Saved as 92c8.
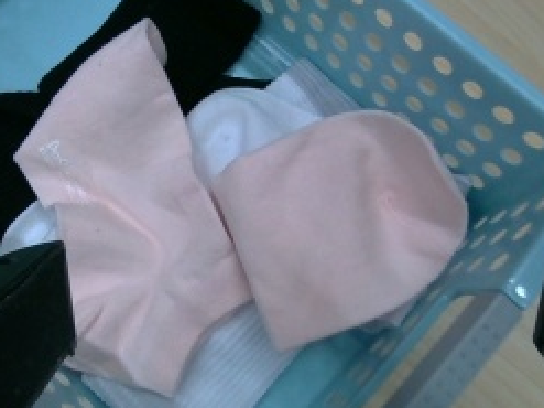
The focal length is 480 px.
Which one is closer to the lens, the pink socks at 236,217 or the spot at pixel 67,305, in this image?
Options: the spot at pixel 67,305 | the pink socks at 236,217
the spot at pixel 67,305

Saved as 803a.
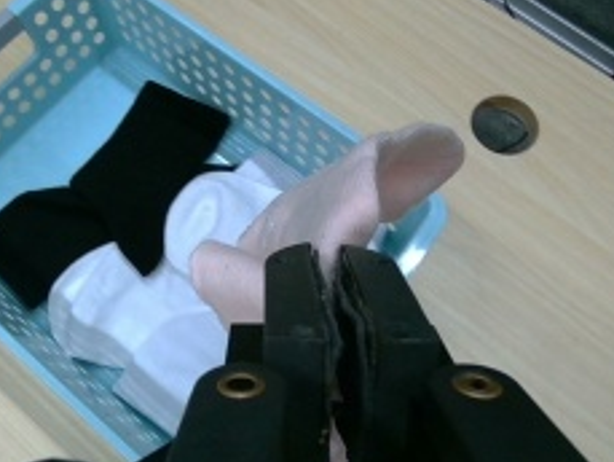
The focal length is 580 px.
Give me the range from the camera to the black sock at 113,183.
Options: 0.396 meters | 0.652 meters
0.396 meters

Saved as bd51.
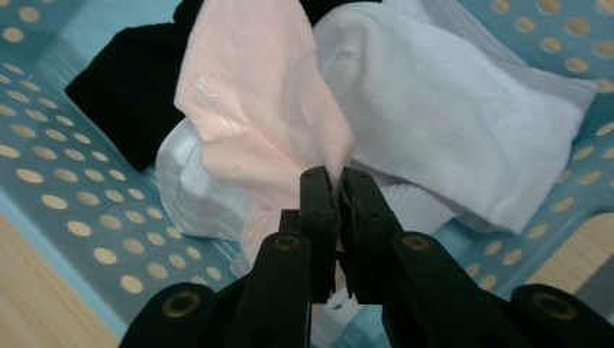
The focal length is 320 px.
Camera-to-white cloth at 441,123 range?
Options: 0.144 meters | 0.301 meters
0.144 meters

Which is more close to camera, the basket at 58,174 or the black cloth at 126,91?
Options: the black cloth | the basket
the basket

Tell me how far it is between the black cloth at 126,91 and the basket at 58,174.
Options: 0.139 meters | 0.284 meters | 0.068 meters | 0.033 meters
0.068 meters

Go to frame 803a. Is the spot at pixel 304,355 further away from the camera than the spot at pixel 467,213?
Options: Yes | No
No

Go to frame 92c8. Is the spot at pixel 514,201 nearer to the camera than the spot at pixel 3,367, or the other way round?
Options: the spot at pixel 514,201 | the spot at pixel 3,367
the spot at pixel 3,367

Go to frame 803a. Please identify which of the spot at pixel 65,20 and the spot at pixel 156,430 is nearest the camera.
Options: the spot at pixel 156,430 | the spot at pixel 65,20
the spot at pixel 156,430

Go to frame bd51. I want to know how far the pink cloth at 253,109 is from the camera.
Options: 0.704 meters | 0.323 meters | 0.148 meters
0.148 meters

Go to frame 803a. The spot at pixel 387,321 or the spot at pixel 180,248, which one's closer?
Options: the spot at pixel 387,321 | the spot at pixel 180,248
the spot at pixel 387,321

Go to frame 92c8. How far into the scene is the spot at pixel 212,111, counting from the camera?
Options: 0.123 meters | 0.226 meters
0.226 meters

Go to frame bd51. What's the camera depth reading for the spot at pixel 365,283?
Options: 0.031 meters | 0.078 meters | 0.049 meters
0.078 meters

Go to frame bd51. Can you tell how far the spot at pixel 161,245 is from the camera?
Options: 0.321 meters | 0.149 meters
0.149 meters

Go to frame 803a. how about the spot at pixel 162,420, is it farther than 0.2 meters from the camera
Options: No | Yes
Yes

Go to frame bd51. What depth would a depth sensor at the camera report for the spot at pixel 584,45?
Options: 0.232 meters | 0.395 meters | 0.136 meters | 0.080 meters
0.136 meters

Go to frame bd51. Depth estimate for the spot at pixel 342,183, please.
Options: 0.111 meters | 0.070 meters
0.111 meters

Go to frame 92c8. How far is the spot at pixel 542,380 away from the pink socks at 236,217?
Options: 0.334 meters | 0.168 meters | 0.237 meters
0.168 meters

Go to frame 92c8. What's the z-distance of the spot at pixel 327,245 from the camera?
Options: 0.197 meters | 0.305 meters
0.197 meters

